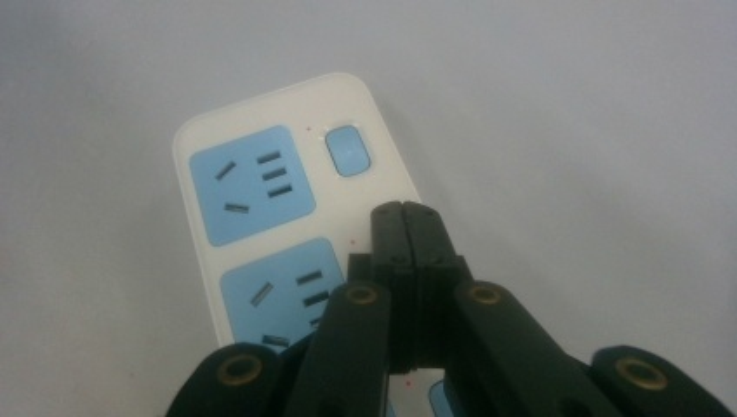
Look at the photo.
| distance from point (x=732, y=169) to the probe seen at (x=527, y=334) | Not in frame. |
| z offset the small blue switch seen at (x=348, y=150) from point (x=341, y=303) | 6 cm. |
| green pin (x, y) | Green pin not visible. |
